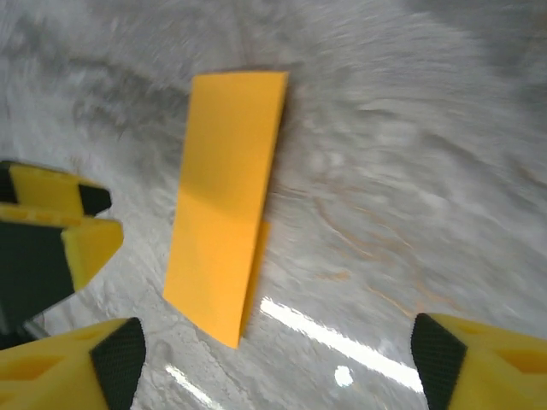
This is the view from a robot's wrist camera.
**How far does the sheet at pixel (227, 196) lie from the point of view of this shot? [centimetres] Just the number.**
24.3

**how about the point at (365, 23), is it farther than 9 cm from the camera**
Yep

**How much distance separates the camera from the point at (247, 305)? [centimetres] Just the number.**
24.3

**in the picture how much farther away the point at (167, 261) is than the point at (297, 214)
[centimetres] Just the number.**
6.9

**What depth would a depth sensor at the camera report for the point at (343, 148)? [centimetres] Just the number.**
20.3

